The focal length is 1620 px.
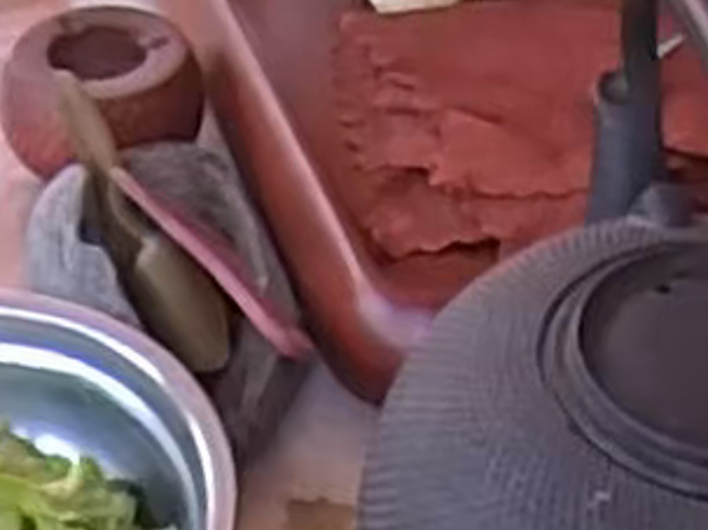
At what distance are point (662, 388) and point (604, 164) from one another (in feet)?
0.388

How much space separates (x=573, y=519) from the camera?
377 mm

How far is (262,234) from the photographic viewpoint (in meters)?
0.597

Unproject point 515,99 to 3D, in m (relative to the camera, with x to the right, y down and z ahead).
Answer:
(0.059, -0.061, 0.597)

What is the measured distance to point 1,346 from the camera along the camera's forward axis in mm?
500

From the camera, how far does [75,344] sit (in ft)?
1.655

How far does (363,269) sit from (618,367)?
17.0cm

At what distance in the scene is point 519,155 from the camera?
578 mm

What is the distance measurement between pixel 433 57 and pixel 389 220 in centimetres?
9.0

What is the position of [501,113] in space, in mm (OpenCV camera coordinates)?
(53, -56, 594)

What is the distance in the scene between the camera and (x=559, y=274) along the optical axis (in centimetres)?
43.5

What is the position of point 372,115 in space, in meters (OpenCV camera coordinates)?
(0.007, -0.056, 0.605)

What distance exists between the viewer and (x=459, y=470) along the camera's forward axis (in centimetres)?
39.6

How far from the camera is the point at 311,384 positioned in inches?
22.51

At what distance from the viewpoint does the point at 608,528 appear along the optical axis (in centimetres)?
37.3
